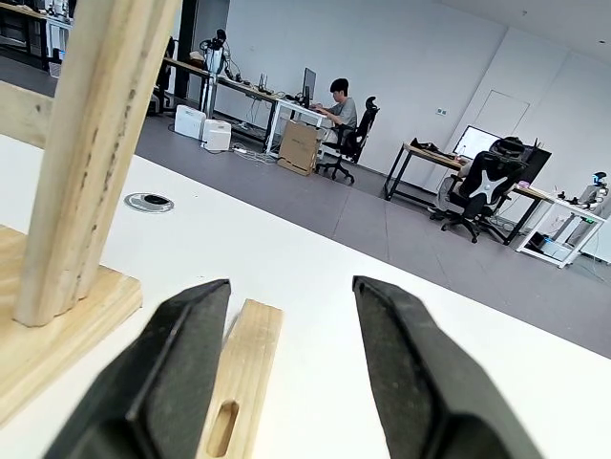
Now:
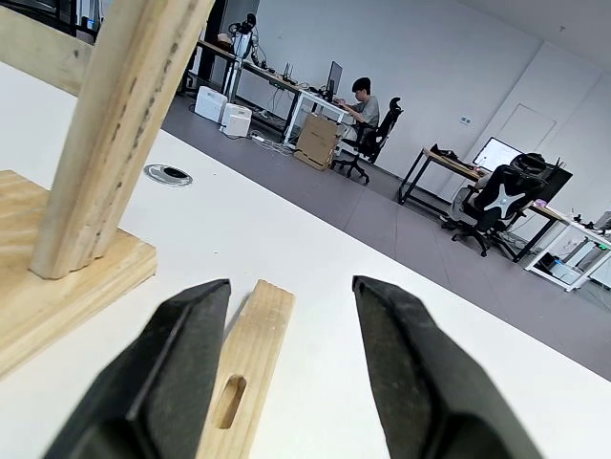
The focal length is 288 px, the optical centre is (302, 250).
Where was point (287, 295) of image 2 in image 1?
[276, 312]
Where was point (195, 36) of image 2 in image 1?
[152, 78]
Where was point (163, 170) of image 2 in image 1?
[144, 198]
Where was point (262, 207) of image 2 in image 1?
[245, 223]
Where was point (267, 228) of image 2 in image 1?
[253, 244]
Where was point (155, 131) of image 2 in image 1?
[124, 171]
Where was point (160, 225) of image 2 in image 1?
[144, 255]
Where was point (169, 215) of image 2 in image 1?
[152, 244]
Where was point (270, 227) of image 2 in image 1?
[255, 243]
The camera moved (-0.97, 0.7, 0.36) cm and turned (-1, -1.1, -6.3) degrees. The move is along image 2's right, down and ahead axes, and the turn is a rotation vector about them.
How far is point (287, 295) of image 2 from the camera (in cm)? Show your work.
Same point in image 1: (276, 312)
Lens distortion: small
With the camera's turn undone = (276, 312) rotated by (1, 1.1, 6.3) degrees = (275, 304)
Shift in x = 275 − 287 = -12 px
Pixels from centre = 275 − 302 = -27 px
Depth = (focal length × move right − pixels from centre × move ahead) ÷ shift = (288 × (-0.97) − (-27) × 0.36) ÷ (-12) = (-279.36 − (-9.72)) ÷ (-12) = -269.64 ÷ (-12) = 22.5 cm
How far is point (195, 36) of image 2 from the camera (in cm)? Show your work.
Same point in image 1: (152, 78)
Lens distortion: small
With the camera's turn undone = (152, 78) rotated by (1, 1.1, 6.3) degrees = (177, 58)
Shift in y = 58 − 36 = 22 px
Pixels from centre = 58 − 250 = -192 px
Depth = (focal length × move down − pixels from centre × move ahead) ÷ shift = (288 × 0.7 − (-192) × 0.36) ÷ 22 = (201.6 − (-69.12)) ÷ 22 = 270.72 ÷ 22 = 12.3 cm
